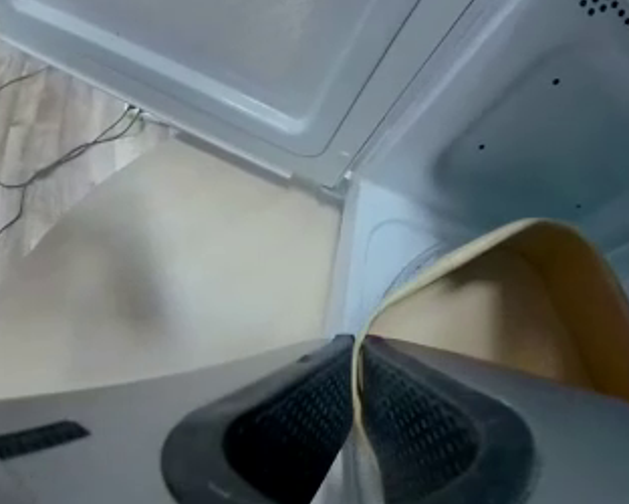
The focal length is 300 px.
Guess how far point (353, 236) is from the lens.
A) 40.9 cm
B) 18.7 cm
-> B
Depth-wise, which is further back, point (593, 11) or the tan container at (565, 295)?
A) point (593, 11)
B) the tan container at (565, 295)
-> B
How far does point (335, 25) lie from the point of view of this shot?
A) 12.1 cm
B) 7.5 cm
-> A
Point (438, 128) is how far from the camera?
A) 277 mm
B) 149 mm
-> B
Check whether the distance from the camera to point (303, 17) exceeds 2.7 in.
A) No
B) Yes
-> B
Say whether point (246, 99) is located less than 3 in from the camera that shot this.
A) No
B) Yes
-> A
